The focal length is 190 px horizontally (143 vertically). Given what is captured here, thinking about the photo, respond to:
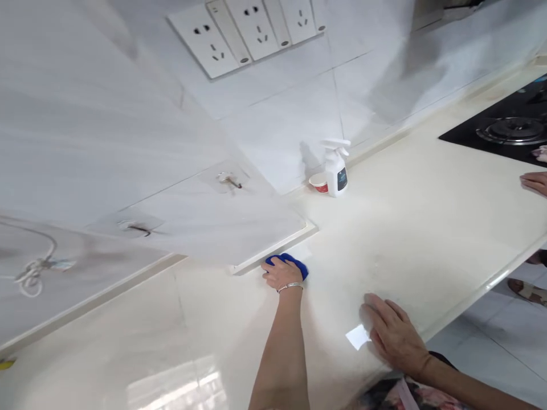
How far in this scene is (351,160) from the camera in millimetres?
665

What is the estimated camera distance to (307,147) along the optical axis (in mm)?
548

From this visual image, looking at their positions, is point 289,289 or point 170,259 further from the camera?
point 170,259

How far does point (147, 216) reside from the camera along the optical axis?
315 millimetres

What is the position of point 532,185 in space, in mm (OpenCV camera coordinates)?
(737, -74, 391)

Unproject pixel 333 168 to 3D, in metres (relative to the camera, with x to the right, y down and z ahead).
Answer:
(0.176, -0.142, 0.522)

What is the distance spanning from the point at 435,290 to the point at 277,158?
0.580 meters

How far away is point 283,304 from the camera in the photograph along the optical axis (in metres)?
0.395

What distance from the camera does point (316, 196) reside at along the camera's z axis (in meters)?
0.665

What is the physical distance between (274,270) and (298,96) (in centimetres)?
55.6

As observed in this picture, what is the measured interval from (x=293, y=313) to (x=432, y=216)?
486 millimetres

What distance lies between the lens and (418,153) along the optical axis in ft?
1.981

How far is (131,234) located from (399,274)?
1.796 ft

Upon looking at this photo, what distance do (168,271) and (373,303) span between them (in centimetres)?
65.6

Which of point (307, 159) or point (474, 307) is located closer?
point (307, 159)

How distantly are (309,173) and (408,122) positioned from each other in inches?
19.04

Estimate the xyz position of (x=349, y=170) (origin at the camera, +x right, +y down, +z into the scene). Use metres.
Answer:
(0.294, -0.179, 0.673)

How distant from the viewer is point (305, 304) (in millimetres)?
461

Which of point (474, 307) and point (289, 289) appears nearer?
point (289, 289)

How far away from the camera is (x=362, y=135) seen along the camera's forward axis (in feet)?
1.987

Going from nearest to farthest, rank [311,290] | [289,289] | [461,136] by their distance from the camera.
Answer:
[289,289] < [311,290] < [461,136]

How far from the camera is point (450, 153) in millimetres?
558

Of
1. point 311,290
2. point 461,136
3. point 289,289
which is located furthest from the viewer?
point 461,136
